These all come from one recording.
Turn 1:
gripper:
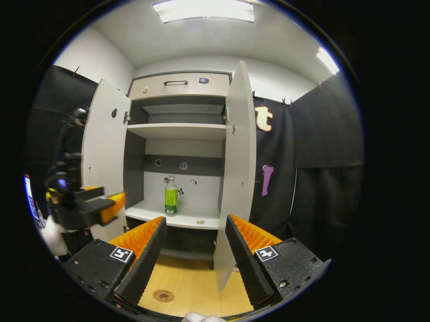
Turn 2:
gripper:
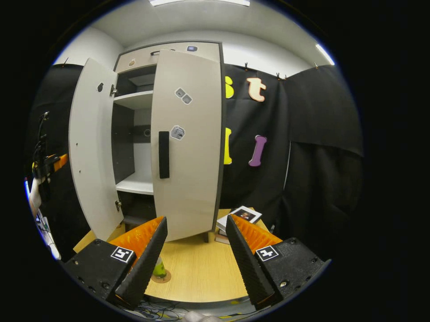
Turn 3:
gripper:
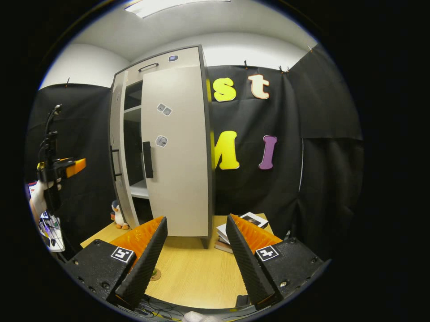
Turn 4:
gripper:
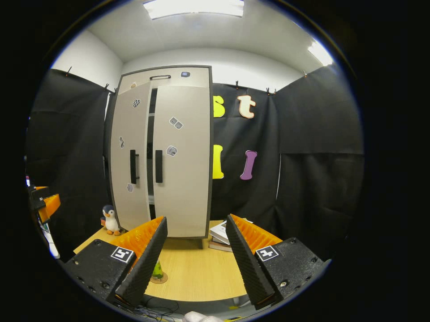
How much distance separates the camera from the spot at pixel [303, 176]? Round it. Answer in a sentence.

From where the picture was taken, the spot at pixel [303, 176] is about 94 centimetres away.

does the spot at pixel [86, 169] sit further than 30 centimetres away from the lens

Yep.

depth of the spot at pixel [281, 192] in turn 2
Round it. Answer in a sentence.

Seen from the camera, the spot at pixel [281, 192] in turn 2 lies at a depth of 114 centimetres.

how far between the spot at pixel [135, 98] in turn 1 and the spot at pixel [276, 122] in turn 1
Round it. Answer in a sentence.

The Euclidean distance from the spot at pixel [135, 98] in turn 1 to the spot at pixel [276, 122] in turn 1 measures 111 centimetres.

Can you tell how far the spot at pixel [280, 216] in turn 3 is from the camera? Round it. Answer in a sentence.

The z-distance from the camera to the spot at pixel [280, 216] in turn 3 is 101 centimetres.

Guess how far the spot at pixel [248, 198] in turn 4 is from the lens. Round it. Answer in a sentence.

The camera sees the spot at pixel [248, 198] in turn 4 at a depth of 118 centimetres.

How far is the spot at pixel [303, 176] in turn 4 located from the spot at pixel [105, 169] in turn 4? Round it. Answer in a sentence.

From the spot at pixel [303, 176] in turn 4 to the spot at pixel [105, 169] in turn 4 it is 164 centimetres.

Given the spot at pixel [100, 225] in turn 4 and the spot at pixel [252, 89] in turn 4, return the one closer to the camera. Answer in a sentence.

Of the spot at pixel [100, 225] in turn 4 and the spot at pixel [252, 89] in turn 4, the camera is closer to the spot at pixel [100, 225] in turn 4.

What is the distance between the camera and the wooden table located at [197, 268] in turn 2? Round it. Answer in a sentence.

The camera's distance to the wooden table located at [197, 268] in turn 2 comes out to 42 centimetres.

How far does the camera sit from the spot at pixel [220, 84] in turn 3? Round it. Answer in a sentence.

The depth of the spot at pixel [220, 84] in turn 3 is 99 centimetres.

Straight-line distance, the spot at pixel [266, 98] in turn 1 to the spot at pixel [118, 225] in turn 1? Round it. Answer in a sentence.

The actual distance between the spot at pixel [266, 98] in turn 1 and the spot at pixel [118, 225] in turn 1 is close to 159 centimetres.

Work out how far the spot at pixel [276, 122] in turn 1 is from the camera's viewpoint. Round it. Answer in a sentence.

The depth at the spot at pixel [276, 122] in turn 1 is 115 centimetres.

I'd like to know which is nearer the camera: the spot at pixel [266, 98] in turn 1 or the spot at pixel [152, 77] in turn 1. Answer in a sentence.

Weighing the spot at pixel [266, 98] in turn 1 against the spot at pixel [152, 77] in turn 1 for camera distance, the nearer is the spot at pixel [152, 77] in turn 1.

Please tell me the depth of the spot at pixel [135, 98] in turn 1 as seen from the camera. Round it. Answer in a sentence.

Measured from the camera, the spot at pixel [135, 98] in turn 1 is 55 centimetres away.

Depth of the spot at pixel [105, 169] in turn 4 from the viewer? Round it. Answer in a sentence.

Relative to the camera, the spot at pixel [105, 169] in turn 4 sits at a depth of 97 centimetres.

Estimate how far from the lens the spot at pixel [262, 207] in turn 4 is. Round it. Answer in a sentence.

Along the camera's viewing axis, the spot at pixel [262, 207] in turn 4 is 118 centimetres out.

